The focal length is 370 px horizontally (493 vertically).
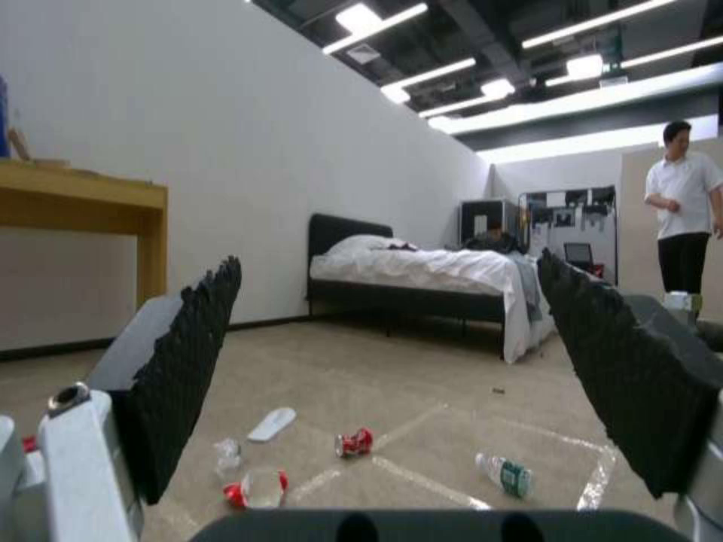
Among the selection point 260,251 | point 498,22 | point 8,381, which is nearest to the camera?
point 8,381

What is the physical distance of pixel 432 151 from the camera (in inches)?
218.72

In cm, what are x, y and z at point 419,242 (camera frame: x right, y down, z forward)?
(81.1, -28.9, 527.9)

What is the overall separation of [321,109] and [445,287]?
6.475ft

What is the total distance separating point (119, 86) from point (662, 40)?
830.1 centimetres

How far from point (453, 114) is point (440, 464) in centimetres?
914.5

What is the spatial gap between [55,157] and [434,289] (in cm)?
250.2

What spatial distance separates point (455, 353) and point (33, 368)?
8.079 feet

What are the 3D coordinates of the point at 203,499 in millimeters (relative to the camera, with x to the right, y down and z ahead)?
(-412, 446, 934)

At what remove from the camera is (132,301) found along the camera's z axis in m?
2.450

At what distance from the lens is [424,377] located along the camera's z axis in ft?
6.647

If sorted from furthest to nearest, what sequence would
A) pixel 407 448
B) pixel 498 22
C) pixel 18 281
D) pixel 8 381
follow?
1. pixel 498 22
2. pixel 18 281
3. pixel 8 381
4. pixel 407 448

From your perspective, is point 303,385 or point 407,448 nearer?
point 407,448

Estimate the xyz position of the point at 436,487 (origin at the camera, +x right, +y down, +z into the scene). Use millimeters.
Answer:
(205, 461, 1025)

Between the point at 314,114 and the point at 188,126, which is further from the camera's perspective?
the point at 314,114

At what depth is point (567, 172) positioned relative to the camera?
6.263m

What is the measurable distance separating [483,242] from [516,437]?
200.2cm

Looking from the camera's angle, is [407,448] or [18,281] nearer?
[407,448]

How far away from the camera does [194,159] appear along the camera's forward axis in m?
2.736

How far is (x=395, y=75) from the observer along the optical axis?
7993mm

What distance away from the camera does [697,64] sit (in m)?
6.649

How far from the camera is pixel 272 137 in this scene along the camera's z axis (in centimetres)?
328.9

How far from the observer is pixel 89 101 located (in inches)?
87.06
